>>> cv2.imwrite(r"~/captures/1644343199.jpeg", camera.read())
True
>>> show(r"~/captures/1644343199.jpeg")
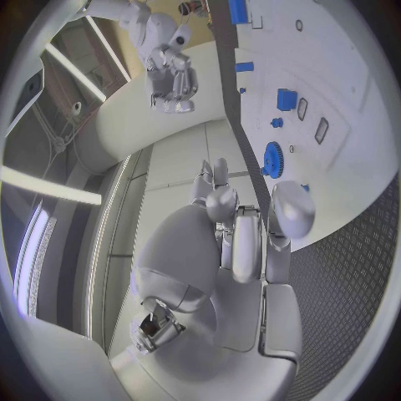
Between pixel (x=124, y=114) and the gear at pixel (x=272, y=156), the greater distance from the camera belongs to pixel (x=124, y=114).
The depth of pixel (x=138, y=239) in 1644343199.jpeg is 98.0 cm.
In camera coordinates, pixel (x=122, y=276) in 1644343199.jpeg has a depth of 113.3 cm.
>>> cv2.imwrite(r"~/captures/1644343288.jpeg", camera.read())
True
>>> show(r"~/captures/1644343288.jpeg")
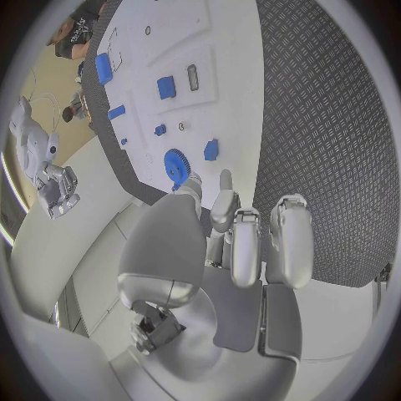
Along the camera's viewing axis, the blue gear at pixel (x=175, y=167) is 19.0 cm out.
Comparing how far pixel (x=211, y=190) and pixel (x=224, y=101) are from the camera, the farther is pixel (x=211, y=190).
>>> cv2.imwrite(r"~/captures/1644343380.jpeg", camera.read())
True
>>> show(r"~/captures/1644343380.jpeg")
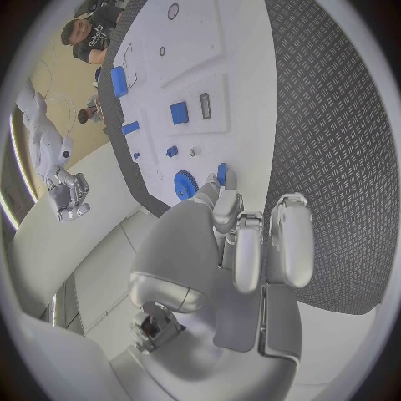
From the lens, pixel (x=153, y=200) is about 37.0 cm away.
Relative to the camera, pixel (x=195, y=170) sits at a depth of 18.2 cm.
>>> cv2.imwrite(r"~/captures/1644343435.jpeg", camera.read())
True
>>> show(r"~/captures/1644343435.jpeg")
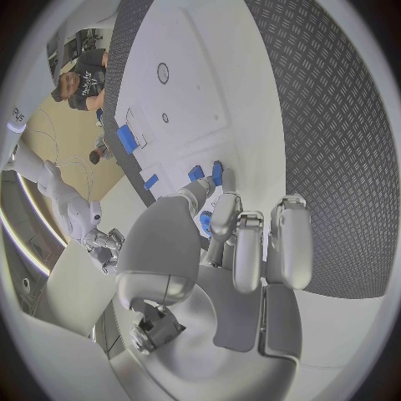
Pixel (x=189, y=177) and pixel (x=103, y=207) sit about 134.2 cm from each other.
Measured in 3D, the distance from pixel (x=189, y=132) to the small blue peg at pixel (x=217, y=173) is 5.4 cm.
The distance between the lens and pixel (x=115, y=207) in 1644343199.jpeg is 142.6 cm.
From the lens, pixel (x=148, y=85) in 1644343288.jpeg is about 12.9 cm away.
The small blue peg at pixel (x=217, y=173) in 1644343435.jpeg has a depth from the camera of 12.7 cm.
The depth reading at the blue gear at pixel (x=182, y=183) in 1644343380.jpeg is 19.9 cm.
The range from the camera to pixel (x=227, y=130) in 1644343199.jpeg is 128.0 cm.
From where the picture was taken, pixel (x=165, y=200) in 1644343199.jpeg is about 107.7 cm away.
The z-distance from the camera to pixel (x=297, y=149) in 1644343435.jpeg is 7.9 cm.
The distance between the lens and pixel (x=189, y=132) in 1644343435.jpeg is 13.0 cm.
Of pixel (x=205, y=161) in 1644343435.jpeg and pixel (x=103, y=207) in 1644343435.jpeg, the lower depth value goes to pixel (x=205, y=161) in 1644343435.jpeg.
